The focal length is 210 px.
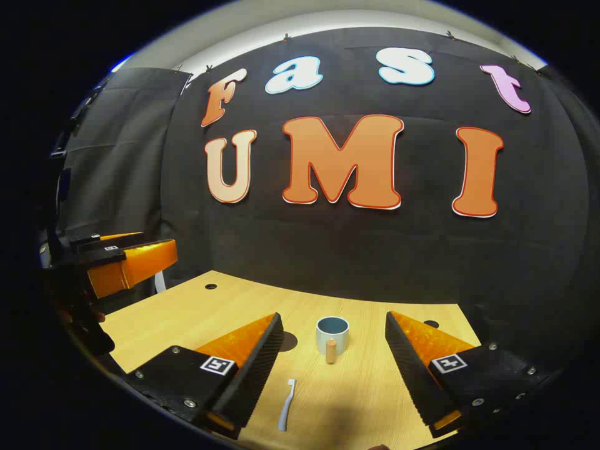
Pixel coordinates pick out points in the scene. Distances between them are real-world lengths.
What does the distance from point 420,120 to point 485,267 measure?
0.545m

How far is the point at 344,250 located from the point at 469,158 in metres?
0.493

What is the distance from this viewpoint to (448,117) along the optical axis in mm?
374

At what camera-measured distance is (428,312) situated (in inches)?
18.19

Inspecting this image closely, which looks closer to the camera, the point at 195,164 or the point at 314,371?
the point at 314,371

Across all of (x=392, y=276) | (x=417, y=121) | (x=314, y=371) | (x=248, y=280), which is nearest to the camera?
(x=314, y=371)

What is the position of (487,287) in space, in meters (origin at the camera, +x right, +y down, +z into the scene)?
(0.602, 0.235, 0.404)

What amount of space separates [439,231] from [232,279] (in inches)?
31.41

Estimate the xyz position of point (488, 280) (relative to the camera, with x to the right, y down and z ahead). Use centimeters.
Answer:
(59.3, 20.5, 40.2)

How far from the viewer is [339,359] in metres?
0.341

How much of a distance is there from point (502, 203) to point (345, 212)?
0.490 m

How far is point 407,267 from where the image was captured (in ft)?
1.711

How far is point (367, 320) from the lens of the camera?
1.593ft

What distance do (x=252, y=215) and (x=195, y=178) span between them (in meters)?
0.329

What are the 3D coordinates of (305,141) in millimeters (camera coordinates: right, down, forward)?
(10, -283, 553)

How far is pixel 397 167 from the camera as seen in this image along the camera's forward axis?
1.542 feet

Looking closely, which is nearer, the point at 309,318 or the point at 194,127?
the point at 309,318

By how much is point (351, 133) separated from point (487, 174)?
0.421 meters

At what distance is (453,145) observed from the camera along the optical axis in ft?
1.274

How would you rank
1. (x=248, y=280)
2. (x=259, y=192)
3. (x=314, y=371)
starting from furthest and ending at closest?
(x=248, y=280) → (x=259, y=192) → (x=314, y=371)

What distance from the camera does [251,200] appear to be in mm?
681

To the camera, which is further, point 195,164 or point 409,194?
point 195,164

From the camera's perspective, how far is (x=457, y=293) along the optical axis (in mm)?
462
